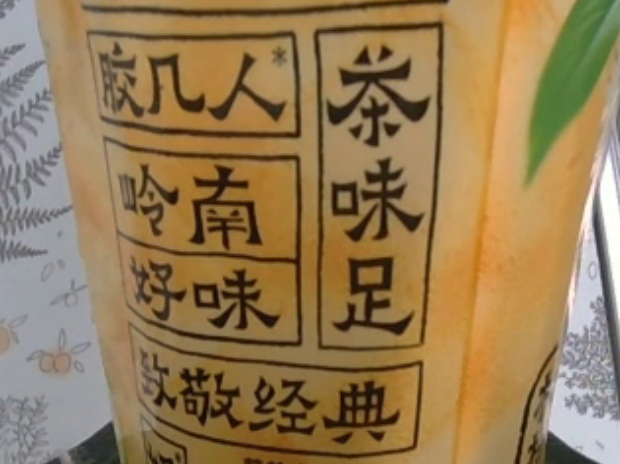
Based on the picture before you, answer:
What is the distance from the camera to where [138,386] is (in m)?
0.078

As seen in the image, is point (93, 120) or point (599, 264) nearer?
point (93, 120)

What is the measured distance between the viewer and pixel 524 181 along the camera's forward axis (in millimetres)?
67

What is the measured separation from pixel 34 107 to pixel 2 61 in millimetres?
37

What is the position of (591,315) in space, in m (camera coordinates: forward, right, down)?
(0.336, 0.125, 0.037)

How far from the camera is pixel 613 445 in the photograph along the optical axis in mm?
316

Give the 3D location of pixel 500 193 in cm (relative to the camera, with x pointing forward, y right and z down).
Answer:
(6.6, 1.6, -0.3)

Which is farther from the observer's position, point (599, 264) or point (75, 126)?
point (599, 264)

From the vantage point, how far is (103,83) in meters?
0.067

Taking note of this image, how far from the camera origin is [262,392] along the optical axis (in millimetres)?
70

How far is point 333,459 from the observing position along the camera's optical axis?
0.071 m

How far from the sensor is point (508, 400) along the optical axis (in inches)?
2.96

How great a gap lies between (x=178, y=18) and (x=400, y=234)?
24mm

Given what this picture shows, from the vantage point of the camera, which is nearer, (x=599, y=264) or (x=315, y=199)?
(x=315, y=199)

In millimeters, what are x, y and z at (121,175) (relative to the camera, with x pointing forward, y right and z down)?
(69, -17, -5)

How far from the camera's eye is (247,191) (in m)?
0.064

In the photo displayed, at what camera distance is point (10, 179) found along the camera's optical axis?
410mm

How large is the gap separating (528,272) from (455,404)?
0.046 ft
